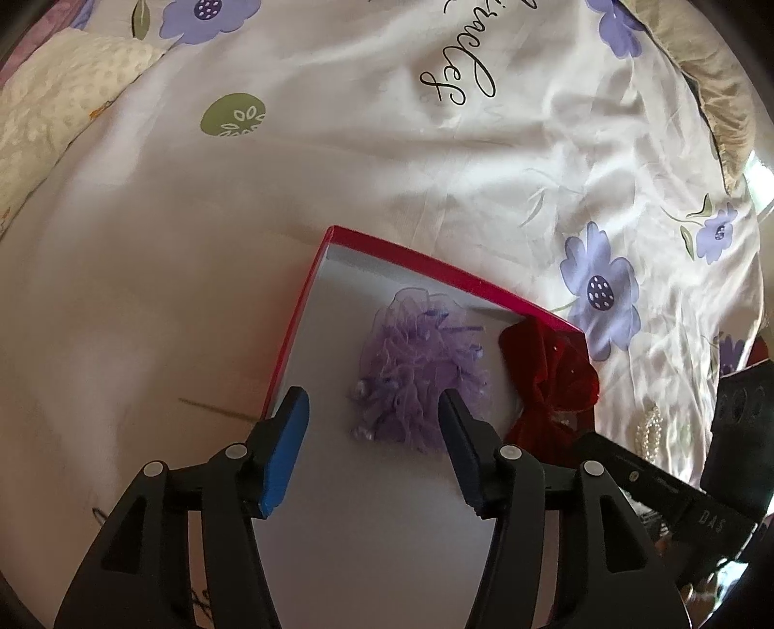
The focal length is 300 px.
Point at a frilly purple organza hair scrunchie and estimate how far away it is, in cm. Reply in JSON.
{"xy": [420, 350], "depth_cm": 13.9}
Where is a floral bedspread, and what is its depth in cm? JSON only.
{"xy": [530, 145], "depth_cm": 23.6}
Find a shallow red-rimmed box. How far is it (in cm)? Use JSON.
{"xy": [375, 540], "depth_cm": 11.8}
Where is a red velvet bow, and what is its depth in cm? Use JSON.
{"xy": [552, 374], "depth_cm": 17.3}
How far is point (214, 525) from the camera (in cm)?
4.8
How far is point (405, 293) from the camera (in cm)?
15.5
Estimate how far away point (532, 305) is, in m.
0.186
